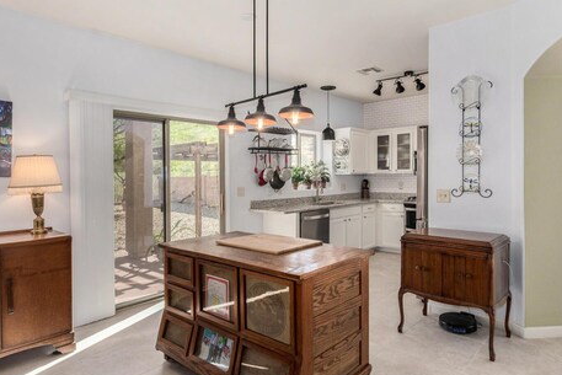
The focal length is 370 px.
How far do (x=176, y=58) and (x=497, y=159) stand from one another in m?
3.45

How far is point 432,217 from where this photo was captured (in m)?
3.61

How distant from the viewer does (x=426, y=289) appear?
3.05 m

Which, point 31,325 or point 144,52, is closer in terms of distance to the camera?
point 31,325

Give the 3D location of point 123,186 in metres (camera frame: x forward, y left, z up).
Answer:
(3.92, 1.65, 0.02)

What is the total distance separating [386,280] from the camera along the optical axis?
476 cm

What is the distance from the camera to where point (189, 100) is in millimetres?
4294

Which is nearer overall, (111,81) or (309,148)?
(111,81)

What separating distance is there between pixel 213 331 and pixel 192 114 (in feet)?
8.54

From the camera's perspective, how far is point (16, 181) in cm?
291

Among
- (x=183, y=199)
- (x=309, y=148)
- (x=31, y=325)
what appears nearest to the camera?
(x=31, y=325)

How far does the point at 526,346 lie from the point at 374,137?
432cm

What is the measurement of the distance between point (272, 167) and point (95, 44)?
2.63 meters

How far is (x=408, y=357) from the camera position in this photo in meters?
2.84

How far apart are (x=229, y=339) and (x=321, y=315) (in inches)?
26.7

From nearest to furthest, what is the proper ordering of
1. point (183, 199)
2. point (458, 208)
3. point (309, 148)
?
point (458, 208)
point (183, 199)
point (309, 148)

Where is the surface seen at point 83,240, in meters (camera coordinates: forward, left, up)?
(3.50, 1.84, -0.49)

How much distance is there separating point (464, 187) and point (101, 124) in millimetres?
3479

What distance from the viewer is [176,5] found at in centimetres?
297

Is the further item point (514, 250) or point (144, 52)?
point (144, 52)

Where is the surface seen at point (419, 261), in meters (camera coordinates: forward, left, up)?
(3.08, -1.16, -0.61)

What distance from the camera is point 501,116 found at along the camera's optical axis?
3126mm

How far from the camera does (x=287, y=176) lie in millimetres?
5391
